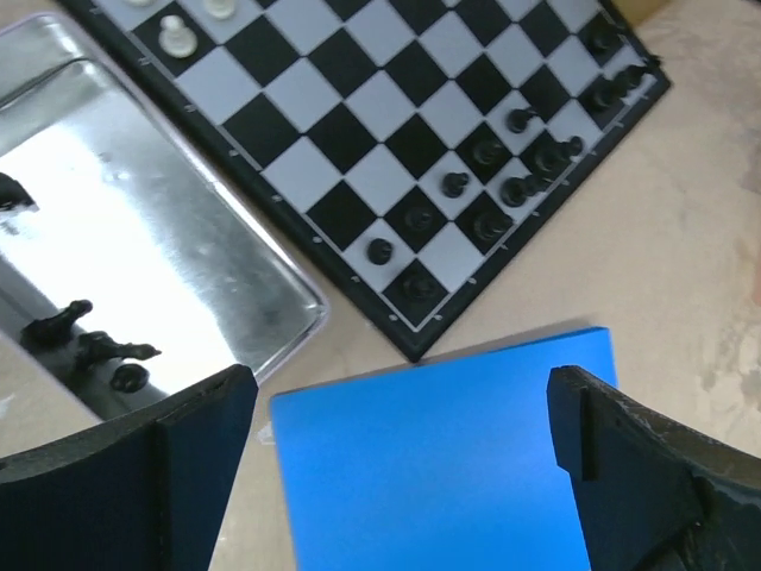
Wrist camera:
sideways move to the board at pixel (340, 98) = Left 4.7 cm.
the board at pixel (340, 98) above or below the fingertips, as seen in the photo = Above.
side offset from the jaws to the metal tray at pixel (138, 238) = Left 15.3 cm.
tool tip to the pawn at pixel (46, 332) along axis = 7.1 cm.
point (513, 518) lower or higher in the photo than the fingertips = Lower.
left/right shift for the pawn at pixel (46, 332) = Left 18.2 cm.
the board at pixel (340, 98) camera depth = 29.7 cm.
